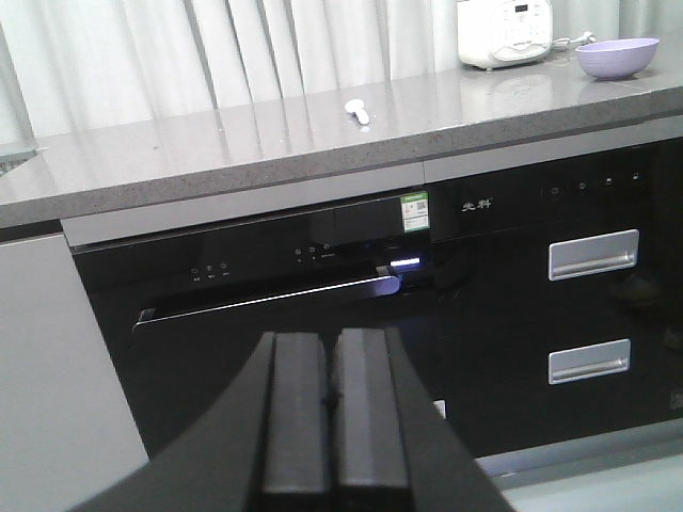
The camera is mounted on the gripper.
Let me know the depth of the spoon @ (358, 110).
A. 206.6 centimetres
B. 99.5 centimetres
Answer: B
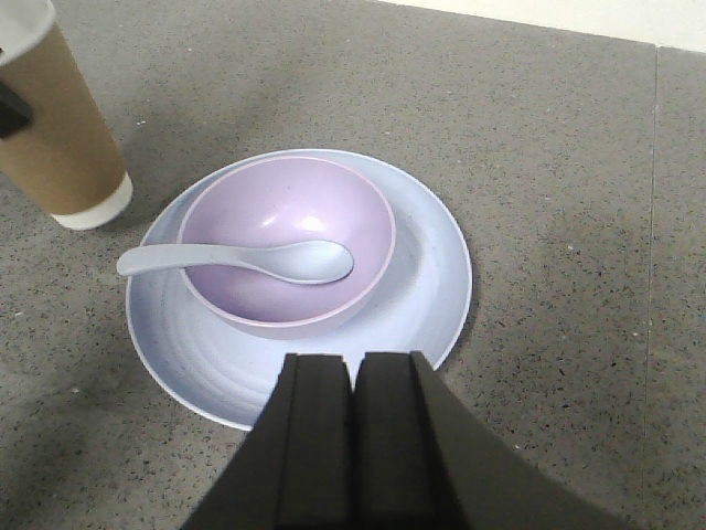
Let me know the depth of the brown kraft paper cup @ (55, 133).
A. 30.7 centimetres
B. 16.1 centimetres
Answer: A
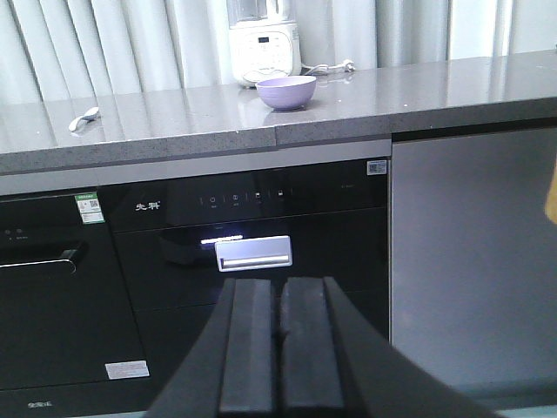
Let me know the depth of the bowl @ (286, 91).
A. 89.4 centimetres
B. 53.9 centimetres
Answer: A
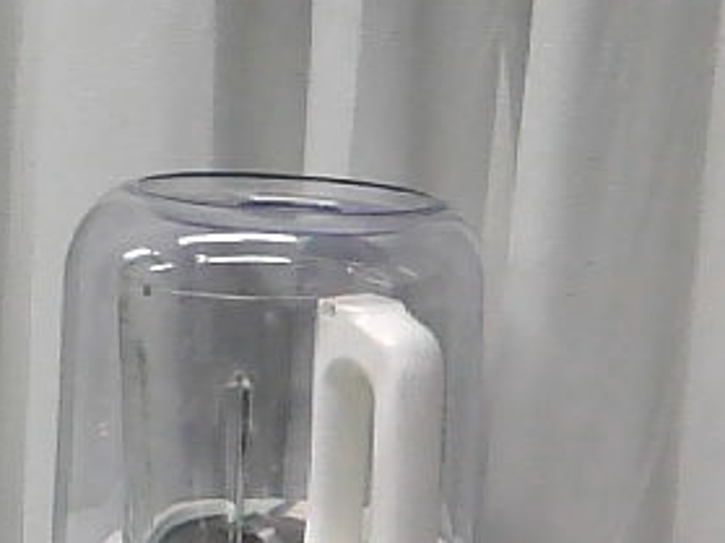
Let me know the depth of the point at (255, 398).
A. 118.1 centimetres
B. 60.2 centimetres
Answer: B
